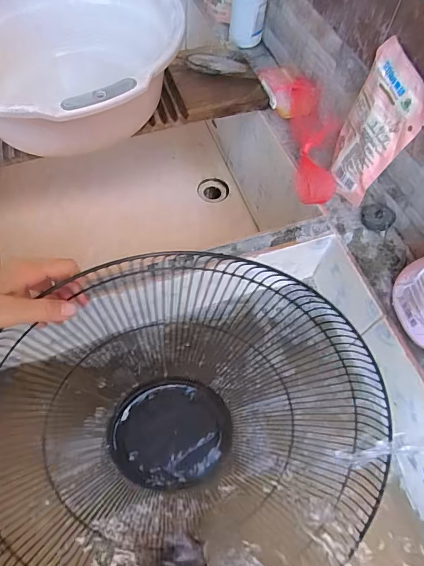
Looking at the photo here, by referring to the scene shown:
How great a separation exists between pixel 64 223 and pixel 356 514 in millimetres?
632

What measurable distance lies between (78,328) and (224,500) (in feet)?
0.894

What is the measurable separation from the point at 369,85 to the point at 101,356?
1.472 ft

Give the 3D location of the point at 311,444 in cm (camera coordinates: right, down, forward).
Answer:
(10.8, 18.0, 48.0)

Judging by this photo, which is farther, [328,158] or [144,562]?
[328,158]

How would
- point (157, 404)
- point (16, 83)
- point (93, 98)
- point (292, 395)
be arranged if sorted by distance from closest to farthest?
point (93, 98), point (157, 404), point (292, 395), point (16, 83)

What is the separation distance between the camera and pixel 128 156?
767 millimetres

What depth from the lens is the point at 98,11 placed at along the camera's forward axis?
56.4 centimetres

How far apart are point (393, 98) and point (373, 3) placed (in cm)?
10.9

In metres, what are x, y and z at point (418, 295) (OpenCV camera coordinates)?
(0.187, 0.009, 0.394)

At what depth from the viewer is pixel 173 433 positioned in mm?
457

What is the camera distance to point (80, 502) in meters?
0.446

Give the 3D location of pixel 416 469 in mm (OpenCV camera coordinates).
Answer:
(211, 194, 463)

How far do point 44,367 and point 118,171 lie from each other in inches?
16.32

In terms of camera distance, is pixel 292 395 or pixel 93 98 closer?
pixel 93 98

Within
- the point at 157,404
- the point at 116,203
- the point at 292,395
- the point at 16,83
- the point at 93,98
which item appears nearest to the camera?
the point at 93,98

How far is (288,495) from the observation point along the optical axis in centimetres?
48.2

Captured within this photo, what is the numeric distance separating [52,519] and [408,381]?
407 millimetres

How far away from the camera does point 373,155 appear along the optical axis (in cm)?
43.2

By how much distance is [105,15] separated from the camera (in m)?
0.569

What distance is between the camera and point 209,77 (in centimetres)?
59.2

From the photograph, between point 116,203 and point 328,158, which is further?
point 116,203

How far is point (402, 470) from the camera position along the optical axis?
0.485m
